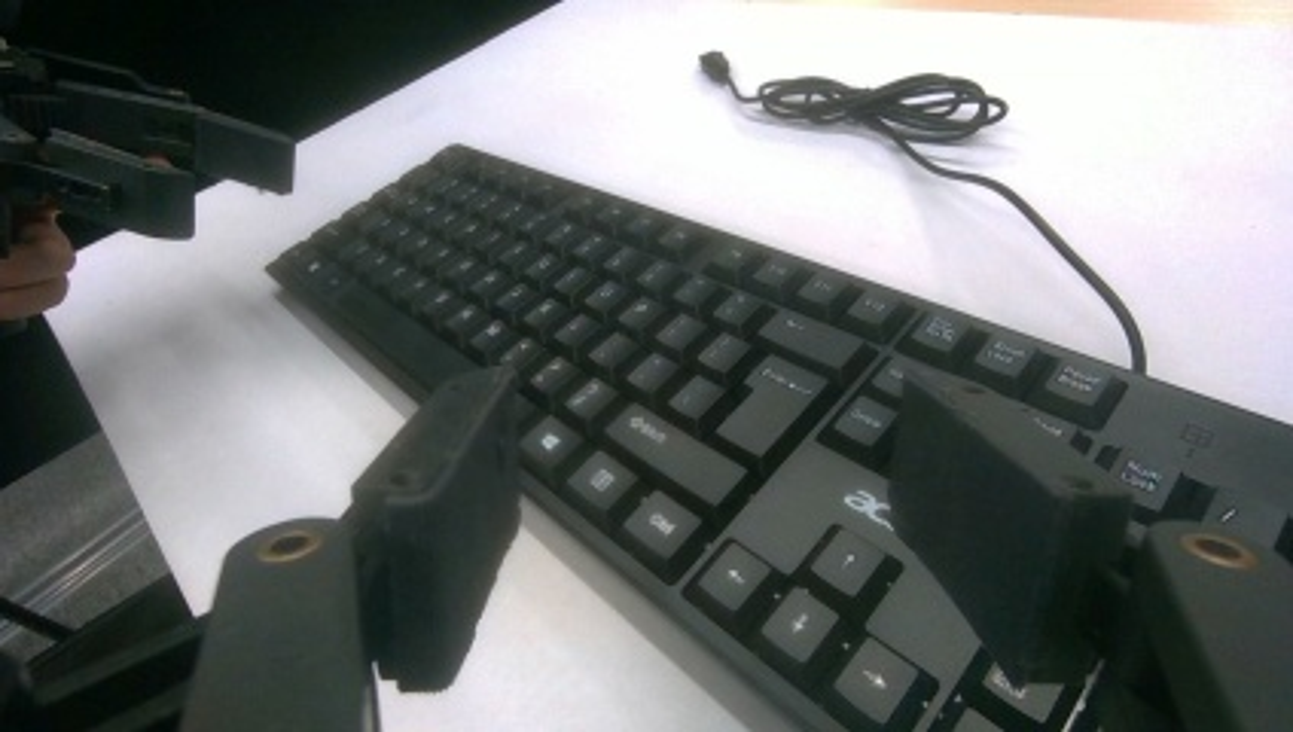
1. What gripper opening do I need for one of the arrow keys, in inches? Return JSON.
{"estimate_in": 0.4}
